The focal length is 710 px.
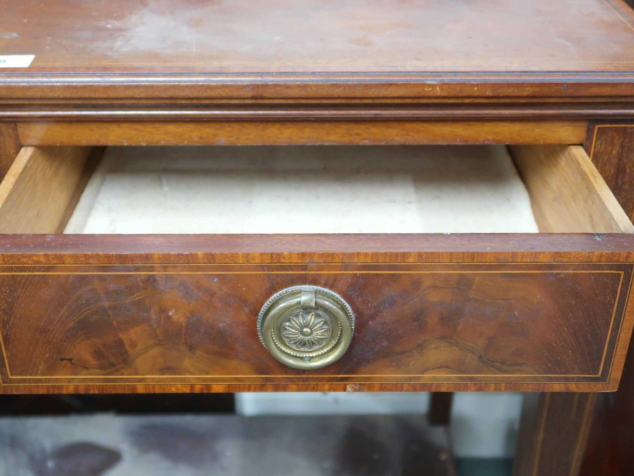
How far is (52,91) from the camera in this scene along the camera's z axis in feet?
2.04

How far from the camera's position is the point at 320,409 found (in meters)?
0.93

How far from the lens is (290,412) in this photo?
3.05ft

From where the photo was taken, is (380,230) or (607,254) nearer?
(607,254)

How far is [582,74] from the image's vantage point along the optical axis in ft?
2.08

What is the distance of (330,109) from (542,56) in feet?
0.69

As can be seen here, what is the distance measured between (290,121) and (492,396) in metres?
0.53

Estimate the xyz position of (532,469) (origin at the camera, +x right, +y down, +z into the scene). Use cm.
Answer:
(25, 27, 85)

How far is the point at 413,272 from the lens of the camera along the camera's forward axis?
1.78ft

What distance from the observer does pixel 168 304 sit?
560mm

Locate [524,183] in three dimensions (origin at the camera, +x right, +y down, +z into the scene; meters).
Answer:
(0.24, -0.06, 0.82)

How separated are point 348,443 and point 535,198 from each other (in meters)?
0.37

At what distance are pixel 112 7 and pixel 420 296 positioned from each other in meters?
0.48

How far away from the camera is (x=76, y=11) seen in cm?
77

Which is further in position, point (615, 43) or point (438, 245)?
point (615, 43)

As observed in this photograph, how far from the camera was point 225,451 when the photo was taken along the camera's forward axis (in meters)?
0.87

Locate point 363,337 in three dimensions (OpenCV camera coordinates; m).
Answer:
(0.04, 0.08, 0.58)

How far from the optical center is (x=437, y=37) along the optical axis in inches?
28.3

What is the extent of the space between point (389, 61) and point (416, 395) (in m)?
0.48

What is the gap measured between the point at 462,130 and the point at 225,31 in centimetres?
26

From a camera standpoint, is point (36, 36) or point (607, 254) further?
point (36, 36)
